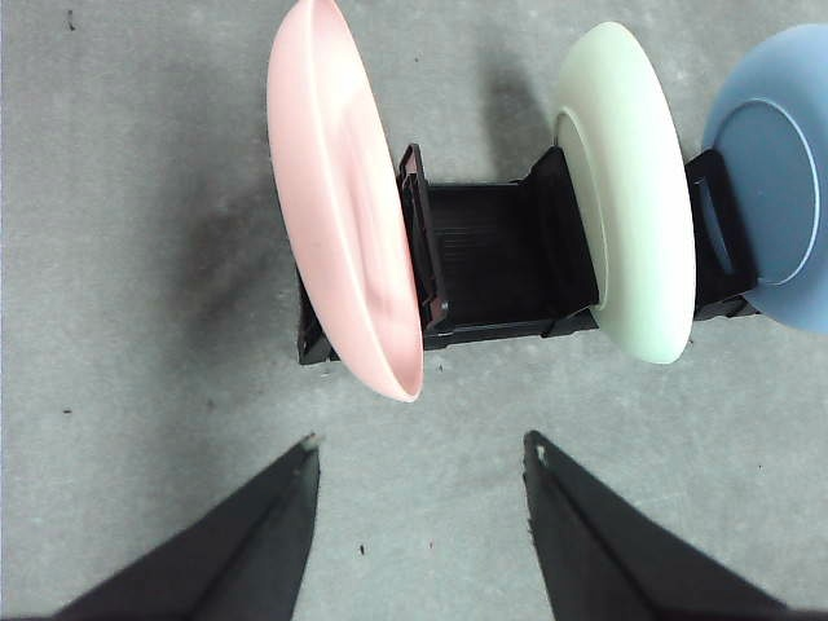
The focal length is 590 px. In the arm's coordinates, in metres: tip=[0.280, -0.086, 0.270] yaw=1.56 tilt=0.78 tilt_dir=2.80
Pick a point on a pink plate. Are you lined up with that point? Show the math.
Pink plate: pixel (343, 221)
Where the gripper would land if it went straight down: (299, 512)
Offset right in the picture: about -0.011 m (measured in the arm's xy plane; from this camera angle, the point appears right of the landing spot)
Offset up in the picture: about 0.088 m
Picture right, in the arm's axes = (cos(yaw), sin(yaw)) = (cos(1.56), sin(1.56)) = (0.011, 1.000)
Picture up, in the arm's axes = (-sin(yaw), cos(yaw)) = (-1.000, 0.011)
Move = offset right * picture right + offset up * picture up = -0.011 * (0.011, 1.000) + 0.088 * (-1.000, 0.011) = (-0.088, -0.010) m
Target = tip + move = (0.280, -0.086) + (-0.088, -0.010) = (0.192, -0.096) m
Distance to move = sqrt((-0.088)^2 + (-0.010)^2) = 0.089 m
Lined up (within 0.02 m)? 0.089 >= 0.02, so no
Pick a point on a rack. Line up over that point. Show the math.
Rack: pixel (487, 258)
Where the gripper would land if it went straight down: (299, 512)
Offset right in the picture: about 0.119 m
Offset up in the picture: about 0.172 m
Picture right, in the arm's axes = (cos(yaw), sin(yaw)) = (cos(1.56), sin(1.56)) = (0.011, 1.000)
Picture up, in the arm's axes = (-sin(yaw), cos(yaw)) = (-1.000, 0.011)
Move = offset right * picture right + offset up * picture up = 0.119 * (0.011, 1.000) + 0.172 * (-1.000, 0.011) = (-0.171, 0.121) m
Target = tip + move = (0.280, -0.086) + (-0.171, 0.121) = (0.109, 0.035) m
Distance to move = sqrt((-0.171)^2 + 0.121^2) = 0.209 m
Lined up to begin with (within 0.02 m)? 0.209 >= 0.02, so no
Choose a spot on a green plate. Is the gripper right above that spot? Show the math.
Green plate: pixel (628, 194)
Where the gripper would land if it went straight down: (299, 512)
Offset right in the picture: about 0.128 m
Offset up in the picture: about 0.136 m
Picture right, in the arm's axes = (cos(yaw), sin(yaw)) = (cos(1.56), sin(1.56)) = (0.011, 1.000)
Picture up, in the arm's axes = (-sin(yaw), cos(yaw)) = (-1.000, 0.011)
Move = offset right * picture right + offset up * picture up = 0.128 * (0.011, 1.000) + 0.136 * (-1.000, 0.011) = (-0.135, 0.129) m
Target = tip + move = (0.280, -0.086) + (-0.135, 0.129) = (0.145, 0.043) m
Distance to move = sqrt((-0.135)^2 + 0.129^2) = 0.187 m
Lined up (within 0.02 m)? 0.187 >= 0.02, so no
